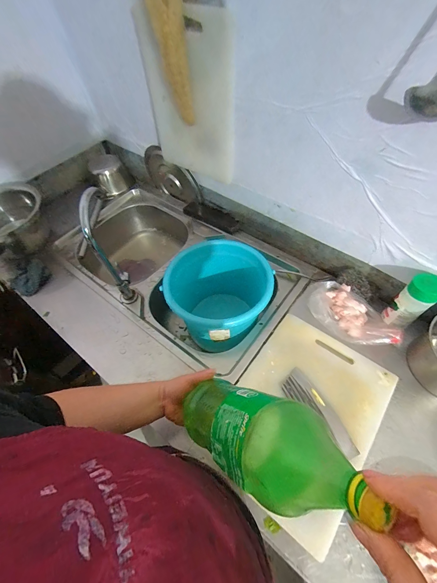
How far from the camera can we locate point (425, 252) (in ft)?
1.82

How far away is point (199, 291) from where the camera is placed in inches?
35.10

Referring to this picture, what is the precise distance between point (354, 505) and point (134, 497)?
15.7 cm

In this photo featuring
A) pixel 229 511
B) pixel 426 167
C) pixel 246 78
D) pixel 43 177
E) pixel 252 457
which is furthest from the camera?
pixel 43 177

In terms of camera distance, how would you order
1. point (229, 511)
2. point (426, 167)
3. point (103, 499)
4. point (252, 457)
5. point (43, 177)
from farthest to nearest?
point (43, 177) → point (426, 167) → point (229, 511) → point (252, 457) → point (103, 499)

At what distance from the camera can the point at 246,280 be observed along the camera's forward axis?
34.11 inches

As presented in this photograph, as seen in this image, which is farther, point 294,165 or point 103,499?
point 294,165

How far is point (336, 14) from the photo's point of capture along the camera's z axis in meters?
0.40

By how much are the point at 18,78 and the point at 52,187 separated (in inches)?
14.12

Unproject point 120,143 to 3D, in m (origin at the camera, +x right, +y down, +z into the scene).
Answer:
(-0.425, -0.645, 1.141)

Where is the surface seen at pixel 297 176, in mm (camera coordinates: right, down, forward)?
(189, -274, 628)

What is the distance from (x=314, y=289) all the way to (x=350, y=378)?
0.766ft

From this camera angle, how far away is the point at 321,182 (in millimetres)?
591

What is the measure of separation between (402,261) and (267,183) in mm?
380

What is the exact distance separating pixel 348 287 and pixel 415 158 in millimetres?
332

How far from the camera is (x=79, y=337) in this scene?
71.0cm

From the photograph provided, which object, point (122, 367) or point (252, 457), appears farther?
point (122, 367)

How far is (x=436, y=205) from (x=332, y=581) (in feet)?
2.21

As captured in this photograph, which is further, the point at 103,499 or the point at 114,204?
the point at 114,204

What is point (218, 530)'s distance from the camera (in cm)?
24.1

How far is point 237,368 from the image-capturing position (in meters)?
0.63

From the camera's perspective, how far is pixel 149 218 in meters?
1.09

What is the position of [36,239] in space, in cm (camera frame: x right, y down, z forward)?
(-58.9, -16.9, 85.0)
